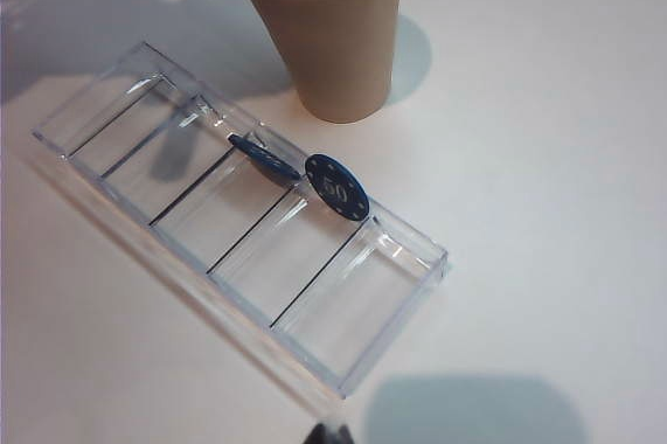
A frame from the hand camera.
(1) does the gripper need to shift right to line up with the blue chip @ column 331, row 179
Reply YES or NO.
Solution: NO
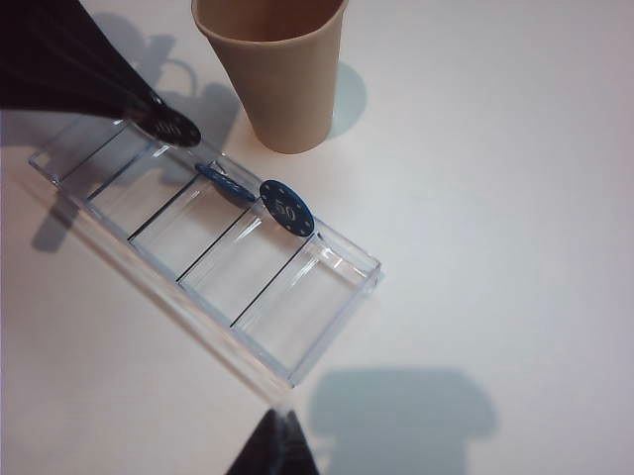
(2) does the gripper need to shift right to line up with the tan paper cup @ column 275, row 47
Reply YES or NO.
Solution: NO
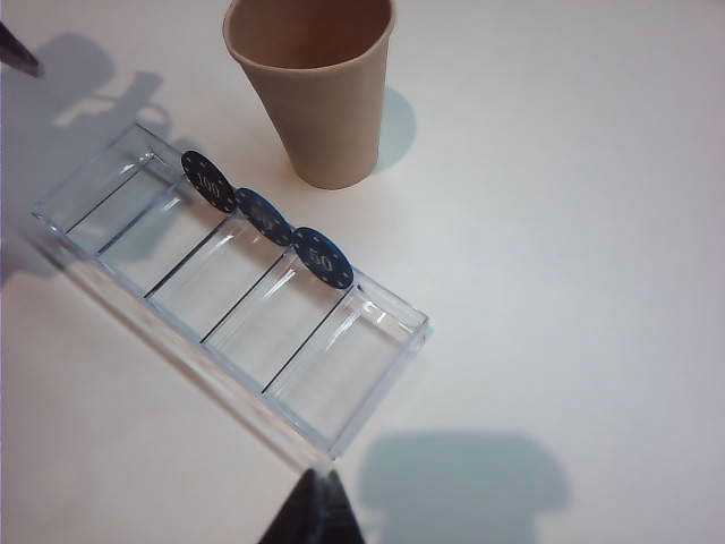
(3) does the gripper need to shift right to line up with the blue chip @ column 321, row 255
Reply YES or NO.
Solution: NO
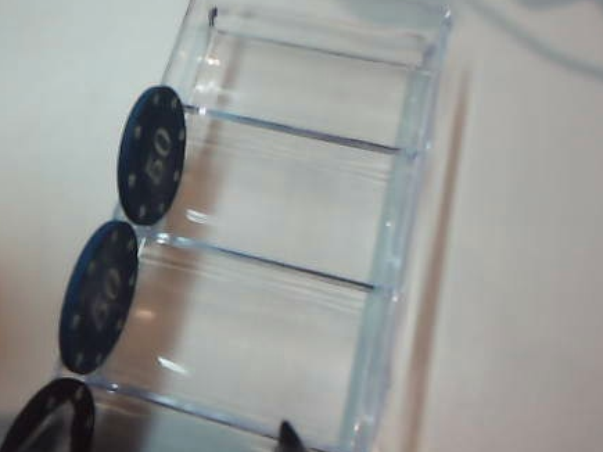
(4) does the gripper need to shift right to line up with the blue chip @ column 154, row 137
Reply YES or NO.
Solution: NO
